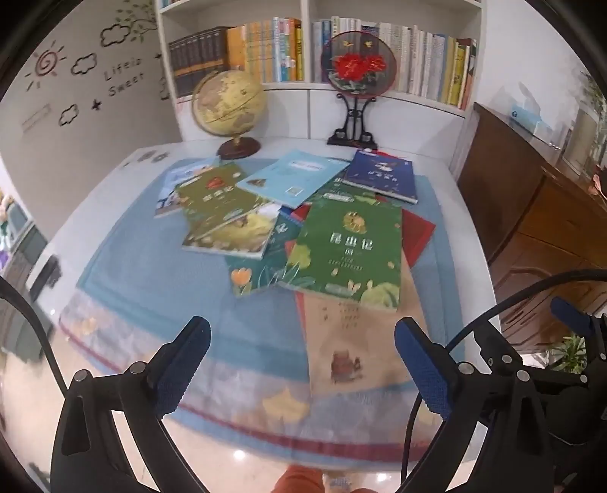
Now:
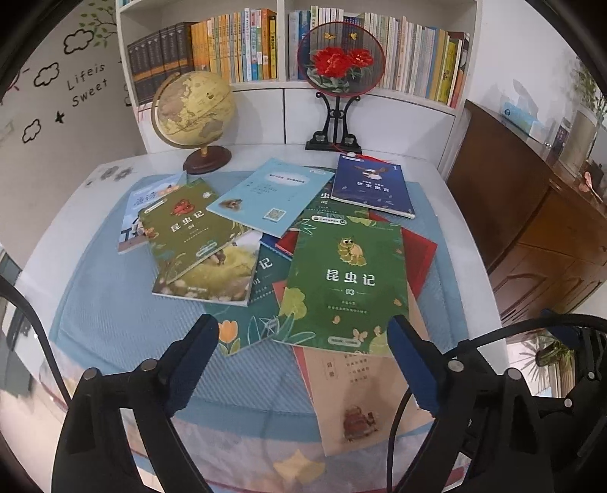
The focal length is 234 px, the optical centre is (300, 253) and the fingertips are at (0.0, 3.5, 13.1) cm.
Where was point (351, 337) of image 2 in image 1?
[346, 286]
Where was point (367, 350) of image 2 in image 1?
[359, 300]
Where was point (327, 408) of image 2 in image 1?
[318, 348]
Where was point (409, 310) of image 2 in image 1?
[401, 272]
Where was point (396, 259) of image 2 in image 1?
[393, 231]
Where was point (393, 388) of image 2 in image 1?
[380, 336]
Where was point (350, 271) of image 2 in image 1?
[352, 236]
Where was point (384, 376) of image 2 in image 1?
[373, 325]
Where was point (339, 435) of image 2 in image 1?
[326, 376]
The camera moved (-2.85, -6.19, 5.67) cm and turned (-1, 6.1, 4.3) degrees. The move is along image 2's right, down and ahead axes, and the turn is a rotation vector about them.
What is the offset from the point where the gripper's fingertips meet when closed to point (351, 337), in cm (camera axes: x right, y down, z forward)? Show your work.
Same point in image 1: (346, 286)
Lens distortion: too large to triangulate
Estimated depth ≈ 25.7 cm
Right of the camera ≈ 5.9 cm
Down from the camera ≈ 9.9 cm
Offset = (right, down, depth) − fingertips = (5.9, 9.9, 25.7) − (0.0, 3.5, 13.1) = (5.9, 6.4, 12.6) cm
Would closing now pinch that exact spot? no
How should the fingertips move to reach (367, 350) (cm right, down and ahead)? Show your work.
Same point in image 1: (359, 300)
Lens distortion: too large to triangulate
Estimated depth ≈ 24.6 cm
Right of the camera ≈ 7.7 cm
Down from the camera ≈ 11.3 cm
Offset = (right, down, depth) − fingertips = (7.7, 11.3, 24.6) − (0.0, 3.5, 13.1) = (7.7, 7.8, 11.5) cm
Would closing now pinch that exact spot? no
